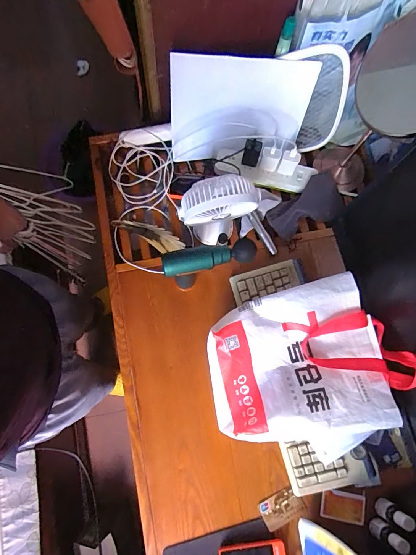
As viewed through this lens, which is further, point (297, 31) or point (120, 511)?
point (120, 511)

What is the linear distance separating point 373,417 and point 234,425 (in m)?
0.244

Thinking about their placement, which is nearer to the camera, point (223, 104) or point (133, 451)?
point (133, 451)

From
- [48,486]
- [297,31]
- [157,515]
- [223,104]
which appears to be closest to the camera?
[157,515]

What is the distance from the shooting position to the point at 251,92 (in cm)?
70.8

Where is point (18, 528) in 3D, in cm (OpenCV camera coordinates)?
(-47.8, 63.4, 66.5)

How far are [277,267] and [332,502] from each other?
1.628 feet

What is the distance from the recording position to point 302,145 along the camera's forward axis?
0.809 m

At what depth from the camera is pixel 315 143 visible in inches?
31.57

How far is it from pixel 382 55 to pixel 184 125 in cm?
41.4

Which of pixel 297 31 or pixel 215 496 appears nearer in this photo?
pixel 215 496

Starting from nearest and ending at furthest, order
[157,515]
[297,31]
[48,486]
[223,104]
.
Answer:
[157,515] < [297,31] < [223,104] < [48,486]

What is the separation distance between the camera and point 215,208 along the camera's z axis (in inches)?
22.63

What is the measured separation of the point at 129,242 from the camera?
76.3 cm

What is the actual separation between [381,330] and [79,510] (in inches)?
44.84

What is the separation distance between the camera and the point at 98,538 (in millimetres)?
908

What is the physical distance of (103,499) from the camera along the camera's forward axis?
1.058 m

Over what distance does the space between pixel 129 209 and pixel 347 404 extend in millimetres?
633

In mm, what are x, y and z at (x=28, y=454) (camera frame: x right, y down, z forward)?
(-507, 501, 772)

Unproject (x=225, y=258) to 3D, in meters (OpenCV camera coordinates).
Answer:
(0.032, -0.032, 0.606)

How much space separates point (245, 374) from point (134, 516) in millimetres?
923

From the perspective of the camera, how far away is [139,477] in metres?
0.562

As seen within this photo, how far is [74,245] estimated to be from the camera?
2.902 ft
